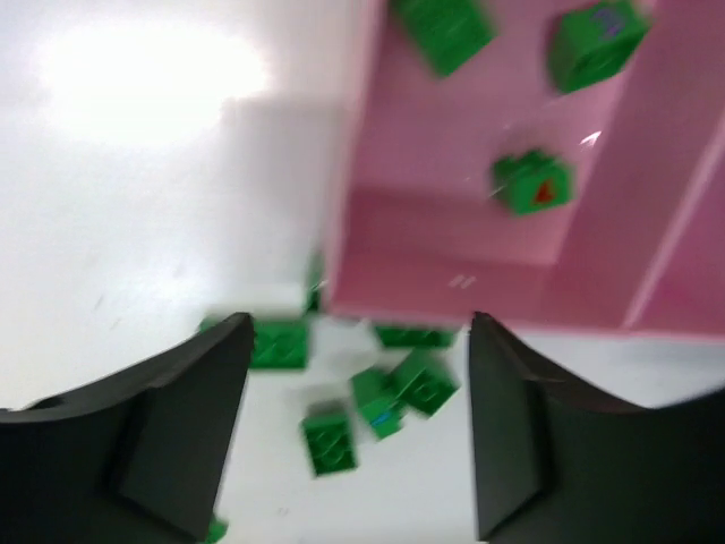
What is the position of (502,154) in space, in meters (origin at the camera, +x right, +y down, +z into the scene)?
(0.075, -0.065, 0.239)

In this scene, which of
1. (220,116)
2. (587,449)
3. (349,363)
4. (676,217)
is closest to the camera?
(587,449)

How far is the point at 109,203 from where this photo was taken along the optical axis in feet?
0.74

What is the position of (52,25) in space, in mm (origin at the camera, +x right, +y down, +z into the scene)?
(-135, -109, 191)

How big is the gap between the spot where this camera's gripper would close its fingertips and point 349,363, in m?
0.15

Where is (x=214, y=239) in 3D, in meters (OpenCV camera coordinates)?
(-0.081, -0.020, 0.242)

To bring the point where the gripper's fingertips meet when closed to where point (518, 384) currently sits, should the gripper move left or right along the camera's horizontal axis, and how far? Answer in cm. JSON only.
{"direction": "right", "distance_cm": 3.6}

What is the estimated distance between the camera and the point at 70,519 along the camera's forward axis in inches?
2.81

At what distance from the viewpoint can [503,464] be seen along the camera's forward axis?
93 millimetres

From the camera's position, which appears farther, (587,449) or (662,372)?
(662,372)

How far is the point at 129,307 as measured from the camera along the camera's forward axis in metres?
0.25

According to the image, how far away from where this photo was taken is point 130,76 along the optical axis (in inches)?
8.00

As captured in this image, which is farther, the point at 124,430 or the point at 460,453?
the point at 460,453

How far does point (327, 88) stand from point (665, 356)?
30.3cm

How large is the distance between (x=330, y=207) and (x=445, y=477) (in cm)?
24.0

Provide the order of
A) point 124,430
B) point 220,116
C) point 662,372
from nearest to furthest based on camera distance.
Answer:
point 124,430
point 220,116
point 662,372

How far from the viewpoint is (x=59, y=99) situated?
20.4cm

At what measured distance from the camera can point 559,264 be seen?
26.9 centimetres

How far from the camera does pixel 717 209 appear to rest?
0.824 ft

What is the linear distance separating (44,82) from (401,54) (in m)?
0.16

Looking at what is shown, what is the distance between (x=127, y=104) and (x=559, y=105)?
0.21 metres

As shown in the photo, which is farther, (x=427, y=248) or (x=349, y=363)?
(x=349, y=363)

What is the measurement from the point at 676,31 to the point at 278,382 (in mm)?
283

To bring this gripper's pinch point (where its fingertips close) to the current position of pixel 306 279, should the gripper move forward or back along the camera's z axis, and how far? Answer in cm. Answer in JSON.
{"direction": "forward", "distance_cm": 11.0}

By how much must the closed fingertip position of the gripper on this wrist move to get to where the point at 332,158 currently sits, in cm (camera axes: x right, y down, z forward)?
(-1.0, -7.8, 8.1)

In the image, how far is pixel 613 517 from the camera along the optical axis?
0.175 ft
